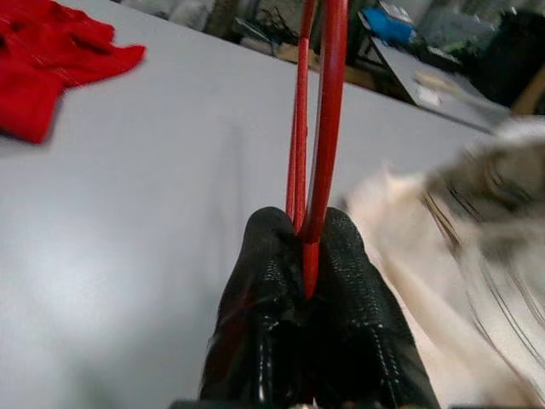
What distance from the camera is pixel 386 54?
3.576 ft

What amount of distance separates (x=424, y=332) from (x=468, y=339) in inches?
0.90

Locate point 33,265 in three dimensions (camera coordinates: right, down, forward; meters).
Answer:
(-0.141, 0.037, 0.205)

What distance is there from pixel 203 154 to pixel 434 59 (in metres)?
1.144

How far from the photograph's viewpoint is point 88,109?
0.346 meters

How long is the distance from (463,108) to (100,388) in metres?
0.920

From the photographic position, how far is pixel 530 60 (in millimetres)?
920

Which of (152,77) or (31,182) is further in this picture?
(152,77)

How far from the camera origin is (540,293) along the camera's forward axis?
0.284 metres

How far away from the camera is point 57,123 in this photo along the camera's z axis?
313 mm

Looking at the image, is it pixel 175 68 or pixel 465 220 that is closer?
pixel 465 220

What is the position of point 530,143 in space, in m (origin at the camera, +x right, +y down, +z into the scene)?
(0.182, -0.041, 0.239)

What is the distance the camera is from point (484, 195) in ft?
1.057

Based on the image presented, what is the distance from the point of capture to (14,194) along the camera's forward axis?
23.9 centimetres

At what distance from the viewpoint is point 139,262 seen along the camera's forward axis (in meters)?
0.228

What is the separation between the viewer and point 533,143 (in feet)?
0.780

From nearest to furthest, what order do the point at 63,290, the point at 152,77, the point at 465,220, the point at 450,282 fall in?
the point at 63,290 < the point at 450,282 < the point at 465,220 < the point at 152,77

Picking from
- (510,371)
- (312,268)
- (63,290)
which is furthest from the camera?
(63,290)

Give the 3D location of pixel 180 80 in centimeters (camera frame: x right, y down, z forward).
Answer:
(-12.1, -16.6, 46.7)

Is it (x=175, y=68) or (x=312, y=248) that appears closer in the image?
(x=312, y=248)

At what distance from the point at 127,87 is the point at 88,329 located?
30.8cm

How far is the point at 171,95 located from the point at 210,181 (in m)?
0.170

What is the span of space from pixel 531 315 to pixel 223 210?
0.256m
